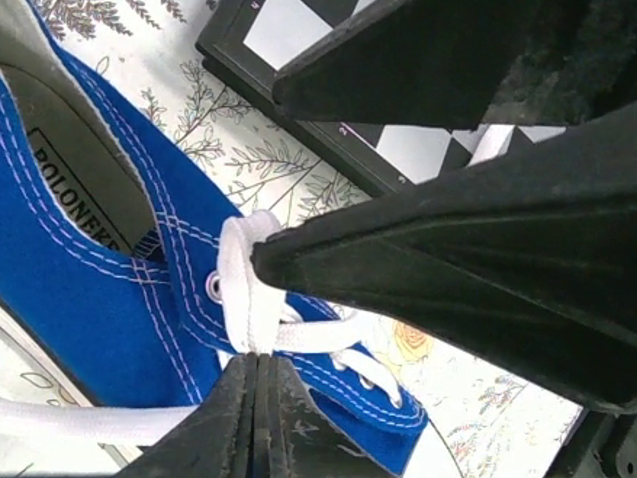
Question: How far are you from the blue sneaker seen at x=50, y=205? Measure from the fingertips. (Unit: millimeters)
Answer: 66 millimeters

